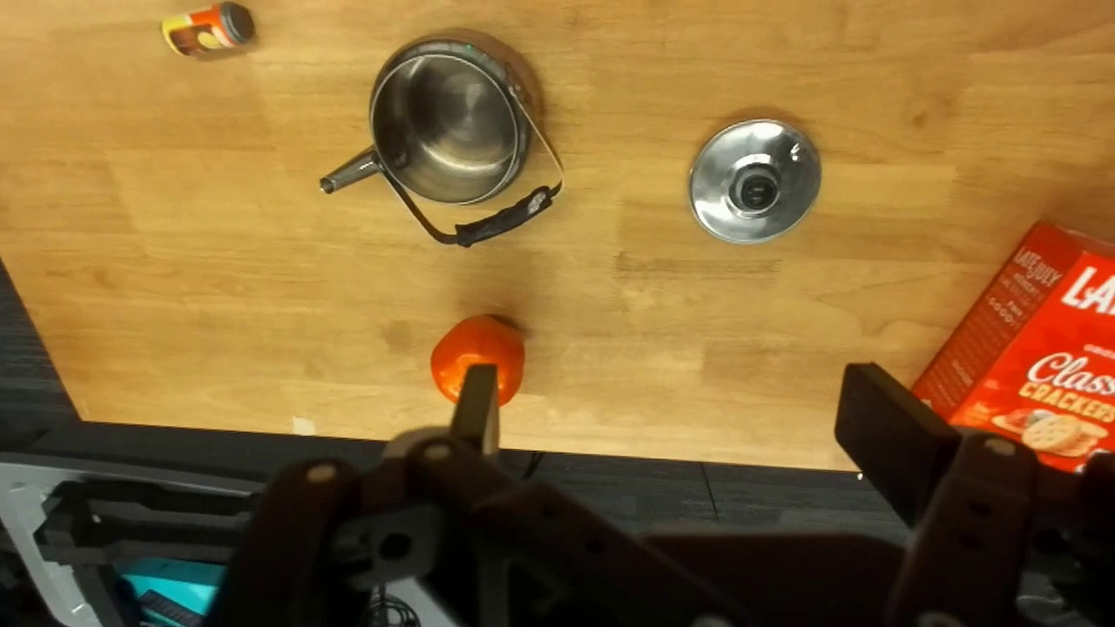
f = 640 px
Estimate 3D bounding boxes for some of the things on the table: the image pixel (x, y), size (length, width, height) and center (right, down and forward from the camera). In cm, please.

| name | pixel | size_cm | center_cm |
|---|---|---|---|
| silver metal lid | [753, 181] | [9.2, 8.9, 1.5] | [14.6, -9.8, 48.0] |
| silver metal kettle | [454, 115] | [14.1, 13.9, 7.3] | [-6.3, -12.4, 45.9] |

